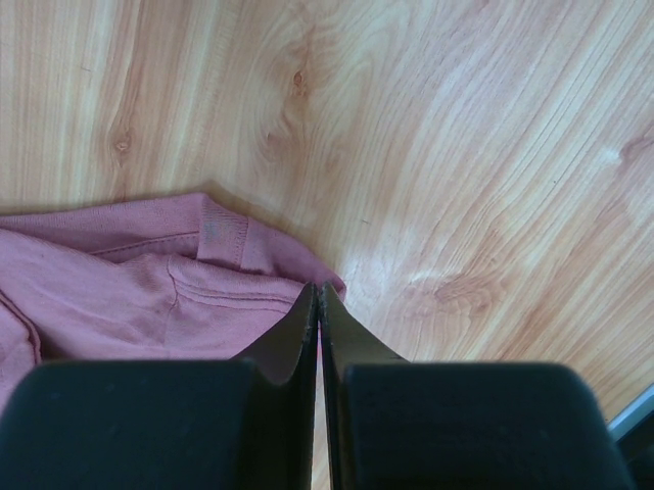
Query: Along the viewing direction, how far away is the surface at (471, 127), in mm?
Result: 138 mm.
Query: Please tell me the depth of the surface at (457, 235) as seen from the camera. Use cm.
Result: 15.7 cm.
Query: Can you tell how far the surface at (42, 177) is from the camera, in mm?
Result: 154 mm.
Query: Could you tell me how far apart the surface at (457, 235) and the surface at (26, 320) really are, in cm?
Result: 19.2 cm.
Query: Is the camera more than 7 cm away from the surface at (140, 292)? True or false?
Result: True.
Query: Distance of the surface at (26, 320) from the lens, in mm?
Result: 176 mm.
